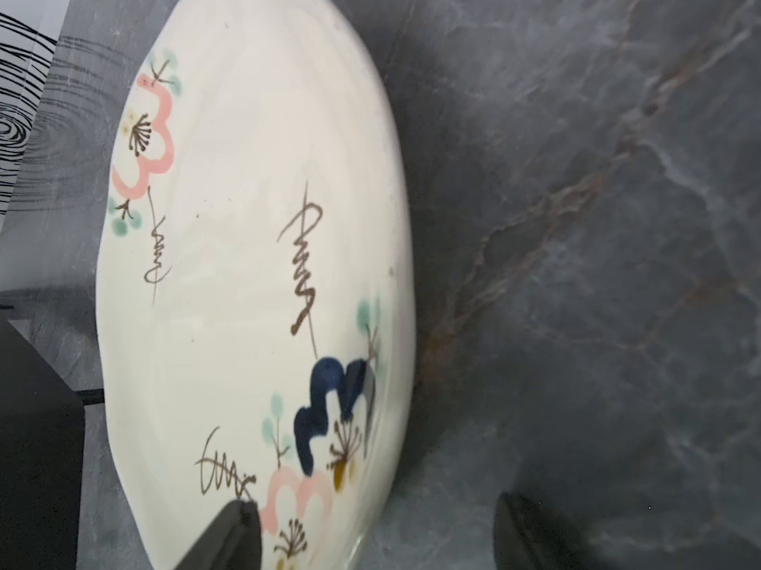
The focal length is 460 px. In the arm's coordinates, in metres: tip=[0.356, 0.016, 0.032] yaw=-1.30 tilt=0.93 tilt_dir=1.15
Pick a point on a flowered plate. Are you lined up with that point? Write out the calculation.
Flowered plate: at (255, 267)
Going straight down, the gripper lands at: (436, 489)
Gap right in the image ≈ -0.068 m
Gap up in the image ≈ 0.052 m
Image right, in the arm's axes = (cos(yaw), sin(yaw)) = (cos(-1.30), sin(-1.30)) = (0.267, -0.964)
Image up, in the arm's axes = (-sin(yaw), cos(yaw)) = (0.964, 0.267)
Move = gap right · image right + gap up · image up = -0.068 · (0.267, -0.964) + 0.052 · (0.964, 0.267) = (0.032, 0.079) m
Goal = tip + move = (0.356, 0.016) + (0.032, 0.079) = (0.388, 0.095) m
Distance to move = √(0.032² + 0.079²) = 0.085 m
Lined up (within 0.02 m)? 0.085 ≥ 0.02, so no
